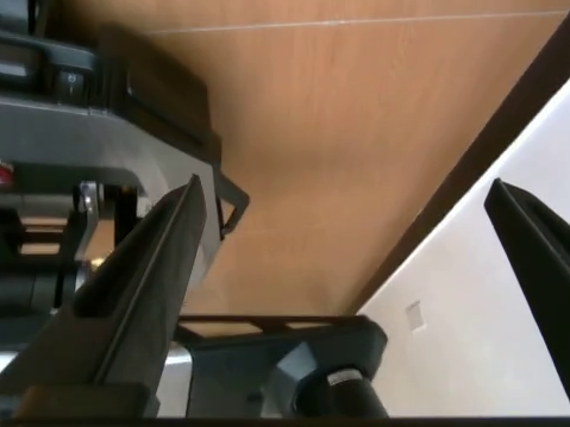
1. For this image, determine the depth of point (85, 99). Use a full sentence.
The distance between the lens and point (85, 99) is 37.3 cm.
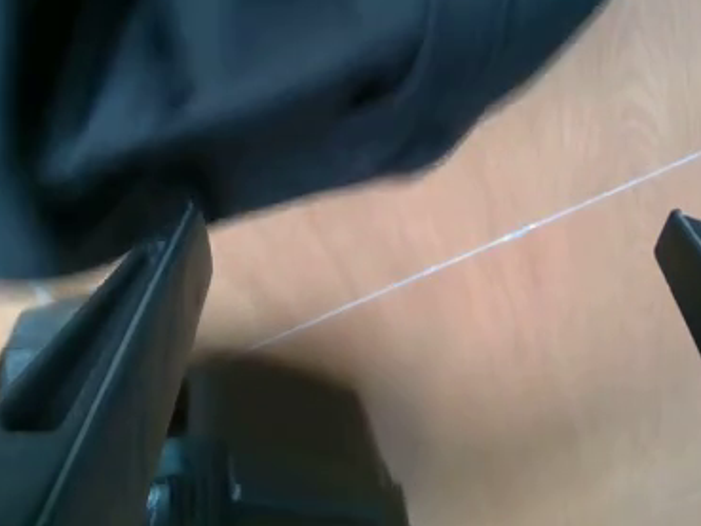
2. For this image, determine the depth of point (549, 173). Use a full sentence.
The distance between the lens and point (549, 173) is 53.0 cm.
